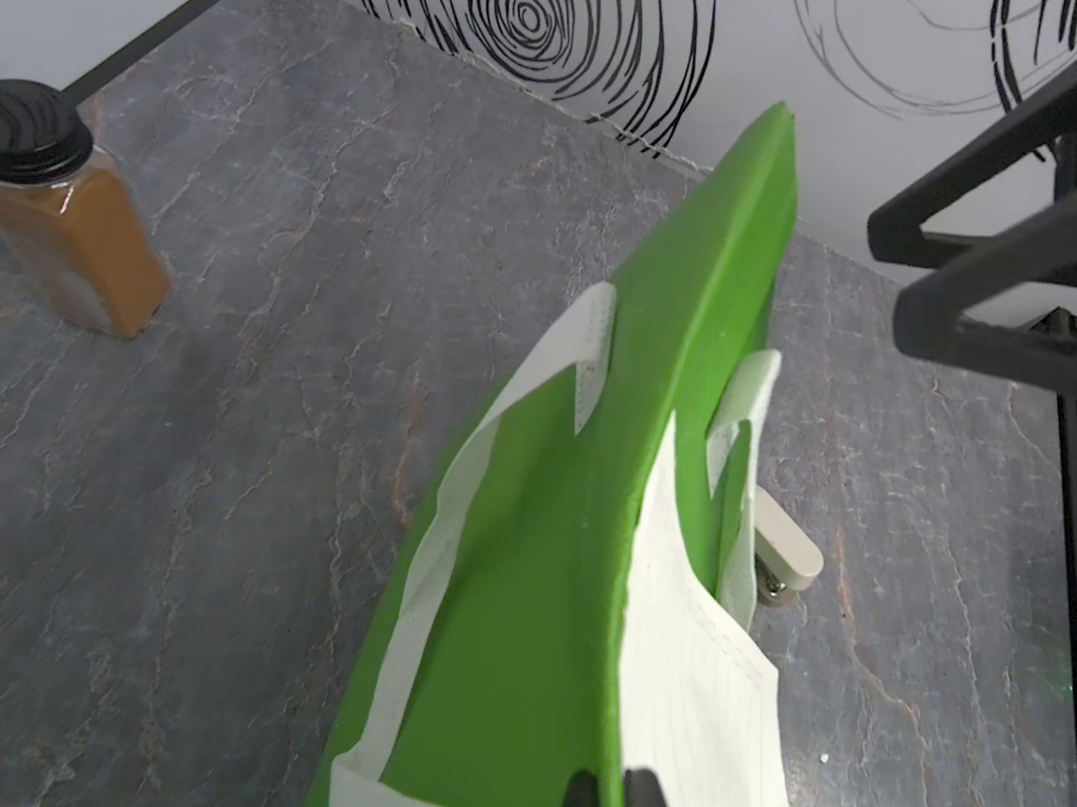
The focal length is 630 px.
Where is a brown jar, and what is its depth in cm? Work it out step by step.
Location: (43, 180)
Endpoints: (7, 241), (116, 169)
Span in pixels = √((116 - 7)² + (241 - 169)²) = 131 px
Physical span ≈ 5.5 cm
Distance from the camera = focal length · physical span / span in pixels = 630 · 5.5 / 131 = 26.5 cm
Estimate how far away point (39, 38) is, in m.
0.388
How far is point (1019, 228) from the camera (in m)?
0.146
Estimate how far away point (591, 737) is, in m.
0.083
